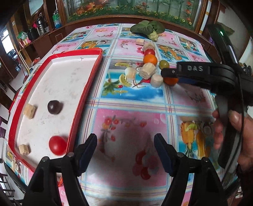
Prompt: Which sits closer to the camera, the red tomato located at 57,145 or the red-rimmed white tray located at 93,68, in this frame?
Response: the red tomato

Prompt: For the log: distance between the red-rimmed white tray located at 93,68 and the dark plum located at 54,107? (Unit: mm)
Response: 103 mm

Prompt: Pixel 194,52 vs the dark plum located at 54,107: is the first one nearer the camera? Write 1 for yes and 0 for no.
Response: 0

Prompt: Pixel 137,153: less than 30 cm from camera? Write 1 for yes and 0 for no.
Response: 1

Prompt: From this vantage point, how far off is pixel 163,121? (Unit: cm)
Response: 15.7 cm

